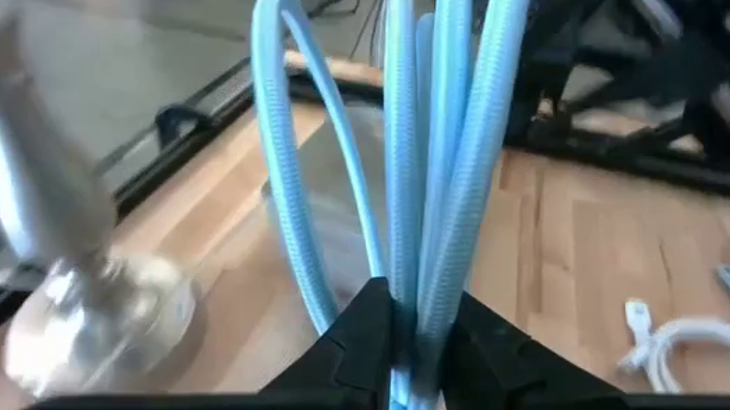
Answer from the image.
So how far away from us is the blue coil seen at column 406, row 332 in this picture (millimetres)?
92 millimetres.
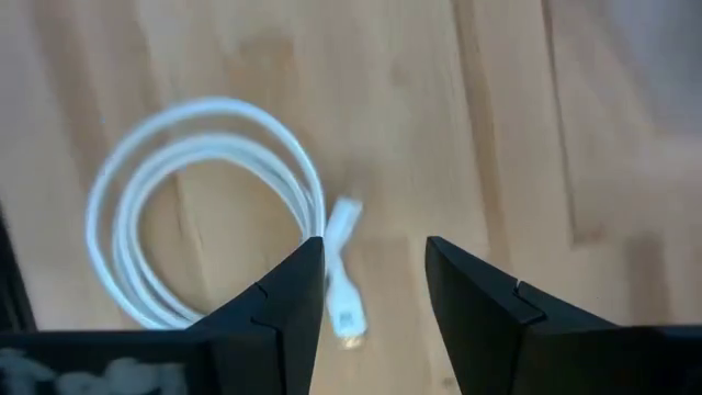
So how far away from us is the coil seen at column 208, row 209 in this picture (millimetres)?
225 millimetres.
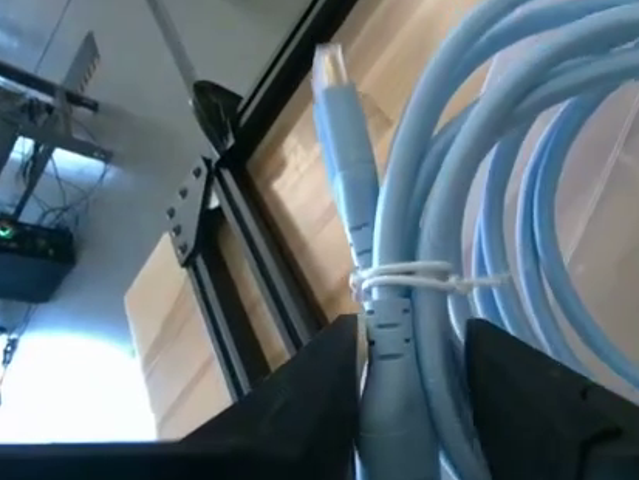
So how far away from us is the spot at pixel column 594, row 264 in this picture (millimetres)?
194 millimetres.
